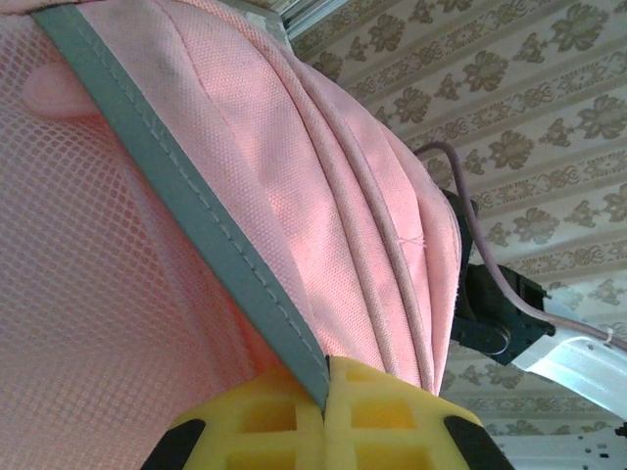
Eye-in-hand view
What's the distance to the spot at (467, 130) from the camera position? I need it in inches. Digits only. 26.8
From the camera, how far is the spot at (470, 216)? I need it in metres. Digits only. 0.319
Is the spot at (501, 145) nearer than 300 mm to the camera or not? no
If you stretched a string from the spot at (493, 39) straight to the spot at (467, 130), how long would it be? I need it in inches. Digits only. 5.9
